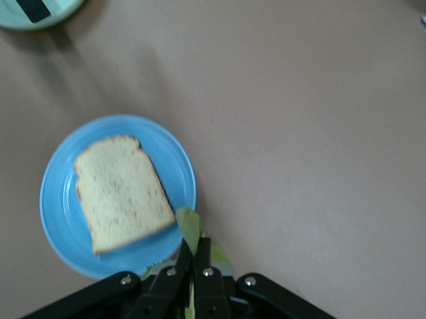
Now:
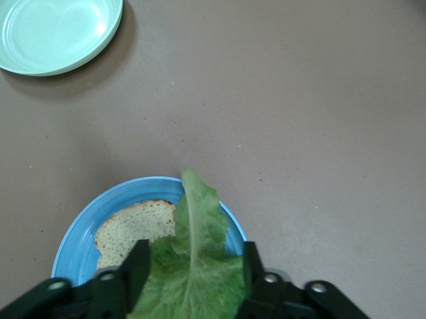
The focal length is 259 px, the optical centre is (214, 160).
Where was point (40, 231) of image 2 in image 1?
[33, 161]
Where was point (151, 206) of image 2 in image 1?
[119, 141]
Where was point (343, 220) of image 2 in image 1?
[277, 156]
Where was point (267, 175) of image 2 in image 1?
[217, 117]
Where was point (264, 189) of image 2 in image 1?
[214, 129]
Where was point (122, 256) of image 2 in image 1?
[95, 181]
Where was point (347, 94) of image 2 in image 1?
[294, 48]
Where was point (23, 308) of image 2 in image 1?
on the gripper
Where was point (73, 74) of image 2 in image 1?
[55, 28]
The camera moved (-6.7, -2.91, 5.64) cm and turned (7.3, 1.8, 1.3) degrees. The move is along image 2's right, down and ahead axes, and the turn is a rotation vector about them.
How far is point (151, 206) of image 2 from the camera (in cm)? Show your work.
Match in image 1: (119, 141)
Lens distortion: small
Corrected for the turn = (119, 141) rotated by (-7.3, -1.8, -1.3) degrees = (110, 176)
Shift in x = 110 - 151 = -41 px
Pixels from centre = 110 - 214 = -104 px
Depth = (focal length × move right - pixels from centre × move ahead) / shift = (259 × (-6.7) - (-104) × 5.64) / (-41) = (-1735.3 - (-586.56)) / (-41) = -1148.74 / (-41) = 28.0 cm
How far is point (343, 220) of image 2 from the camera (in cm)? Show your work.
Match in image 1: (277, 156)
Lens distortion: small
Corrected for the turn = (277, 156) rotated by (-7.3, -1.8, -1.3) degrees = (269, 188)
Shift in x = 269 - 343 = -74 px
Pixels from centre = 269 - 214 = 55 px
Depth = (focal length × move right - pixels from centre × move ahead) / shift = (259 × (-6.7) - 55 × 5.64) / (-74) = (-1735.3 - 310.2) / (-74) = -2045.5 / (-74) = 27.6 cm
